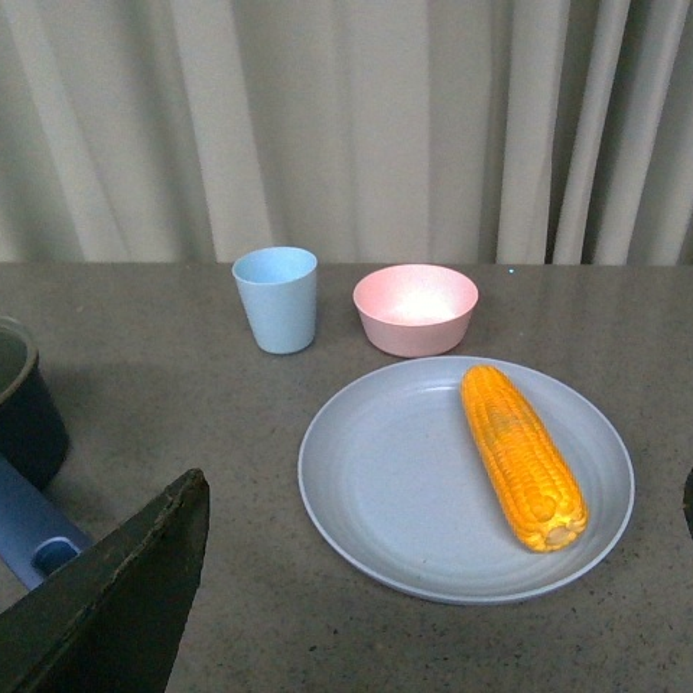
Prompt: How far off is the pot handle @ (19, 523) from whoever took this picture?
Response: around 27.6cm

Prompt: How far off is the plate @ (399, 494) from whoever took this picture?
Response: around 39.7cm

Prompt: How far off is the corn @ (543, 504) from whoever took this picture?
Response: around 33.5cm

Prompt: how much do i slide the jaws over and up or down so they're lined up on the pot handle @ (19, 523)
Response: left by 19.2cm, down by 14.0cm

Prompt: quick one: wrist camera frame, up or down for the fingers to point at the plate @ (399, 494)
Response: down

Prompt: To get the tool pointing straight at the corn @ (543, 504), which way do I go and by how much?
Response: right by 7.7cm, down by 17.4cm

